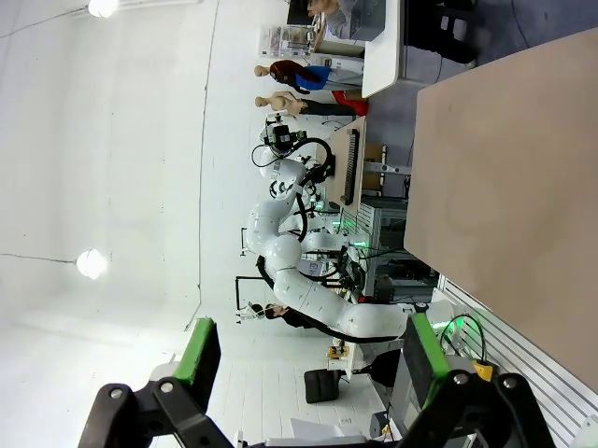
Q: I want to know how far the spot at pixel (x=171, y=160) is from the camera. No need to be exact. Write numbers in words.
A: fifteen feet
Q: When you look at this picture and think about how far things are from the camera, which would you say is nearer, the spot at pixel (x=93, y=326) or the spot at pixel (x=119, y=247)?
A: the spot at pixel (x=93, y=326)
Q: Compute the norm of the vector from the spot at pixel (x=93, y=326) to the spot at pixel (x=171, y=160). No need to be exact. Write numbers in words.
A: nine feet
Q: How much distance separates the camera from the spot at pixel (x=90, y=169)? No need to be exact. Write numbers in words.
A: fifteen feet
Q: Let me know the depth of the spot at pixel (x=80, y=345). No need to be exact. Write numbers in words.
A: twelve feet
Q: Can you measure the spot at pixel (x=257, y=296) to the spot at pixel (x=107, y=139)? No need to be exact. Write numbers in words.
A: eleven feet
